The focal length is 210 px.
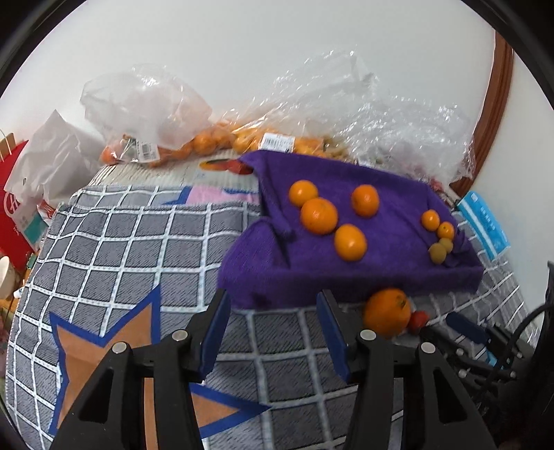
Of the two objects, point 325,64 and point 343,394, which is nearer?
point 343,394

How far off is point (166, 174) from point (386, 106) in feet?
1.253

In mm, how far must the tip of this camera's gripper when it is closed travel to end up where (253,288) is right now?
26

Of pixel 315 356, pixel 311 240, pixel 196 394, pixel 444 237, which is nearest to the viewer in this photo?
pixel 196 394

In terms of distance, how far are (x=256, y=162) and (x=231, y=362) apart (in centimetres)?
22.0

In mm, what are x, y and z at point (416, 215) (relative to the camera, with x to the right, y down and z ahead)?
(239, -42, 299)

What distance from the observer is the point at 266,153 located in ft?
0.915

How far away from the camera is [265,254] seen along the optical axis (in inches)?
6.19

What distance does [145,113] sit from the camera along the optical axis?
176 millimetres

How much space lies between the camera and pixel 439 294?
0.198 metres

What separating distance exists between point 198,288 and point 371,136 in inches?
13.82

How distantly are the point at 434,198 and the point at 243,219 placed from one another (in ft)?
1.128

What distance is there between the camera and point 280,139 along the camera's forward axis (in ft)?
1.056

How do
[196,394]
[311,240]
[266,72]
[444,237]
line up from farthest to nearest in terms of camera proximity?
[266,72]
[444,237]
[311,240]
[196,394]

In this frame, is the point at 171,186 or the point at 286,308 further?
the point at 171,186

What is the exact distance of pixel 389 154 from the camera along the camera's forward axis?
12.31 inches

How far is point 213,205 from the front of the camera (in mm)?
239

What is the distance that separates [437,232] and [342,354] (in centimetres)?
30.7

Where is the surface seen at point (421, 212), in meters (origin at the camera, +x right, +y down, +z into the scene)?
(0.263, -0.050, 0.310)

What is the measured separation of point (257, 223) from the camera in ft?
0.582

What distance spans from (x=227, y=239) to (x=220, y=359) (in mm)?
111

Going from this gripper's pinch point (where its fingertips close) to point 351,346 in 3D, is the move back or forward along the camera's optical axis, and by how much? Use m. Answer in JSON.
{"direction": "back", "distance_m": 0.061}

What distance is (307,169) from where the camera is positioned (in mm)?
293

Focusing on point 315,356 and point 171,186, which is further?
point 171,186

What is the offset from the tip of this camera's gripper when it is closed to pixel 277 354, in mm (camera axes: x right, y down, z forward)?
(3, 49, 10)

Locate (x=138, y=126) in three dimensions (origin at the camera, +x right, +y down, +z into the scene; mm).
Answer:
(-155, -131, 181)

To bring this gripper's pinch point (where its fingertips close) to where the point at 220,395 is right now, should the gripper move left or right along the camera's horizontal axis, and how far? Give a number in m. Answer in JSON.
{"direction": "left", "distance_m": 0.035}
